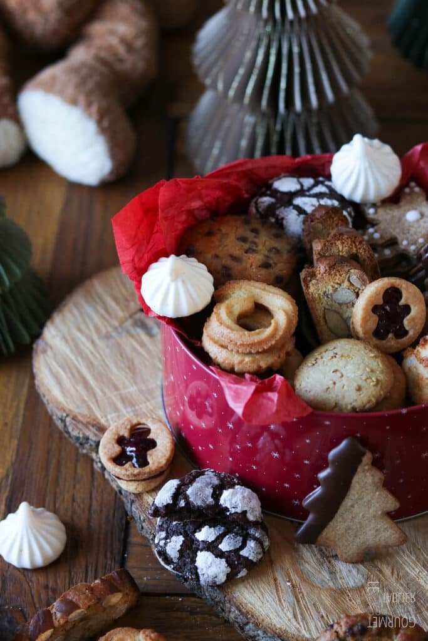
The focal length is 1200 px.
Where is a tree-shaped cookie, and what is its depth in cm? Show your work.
Pixel: (350, 506)
Opposite edges: (346, 438), (354, 561)
Size in pixels = sqrt((354 - 346)^2 + (561 - 438)^2) = 123 px
Actual size ≈ 6.6 cm
Distance from the camera = focal length * actual size / size in pixels = 1200 * 6.6 / 123 = 64.4 cm
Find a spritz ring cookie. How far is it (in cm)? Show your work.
Pixel: (249, 334)
Opposite edges: (219, 364), (281, 290)
Size in pixels = sqrt((281 - 219)^2 + (364 - 290)^2) = 97 px
Actual size ≈ 5.2 cm
Distance from the camera = focal length * actual size / size in pixels = 1200 * 5.2 / 97 = 64.3 cm
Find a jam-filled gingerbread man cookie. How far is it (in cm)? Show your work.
Pixel: (137, 453)
Opposite edges: (136, 417), (138, 492)
Size in pixels = sqrt((138 - 136)^2 + (492 - 417)^2) = 75 px
Actual size ≈ 4.4 cm
Distance from the camera = focal length * actual size / size in pixels = 1200 * 4.4 / 75 = 70.4 cm
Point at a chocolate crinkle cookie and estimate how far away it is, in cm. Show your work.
Pixel: (208, 528)
Opposite edges: (163, 486), (250, 566)
Size in pixels = sqrt((250 - 163)^2 + (566 - 486)^2) = 118 px
Actual size ≈ 6.4 cm
Distance from the camera = focal length * actual size / size in pixels = 1200 * 6.4 / 118 = 65.1 cm
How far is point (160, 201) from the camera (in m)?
0.697
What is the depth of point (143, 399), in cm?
74.3
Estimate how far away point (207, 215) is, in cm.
73.2
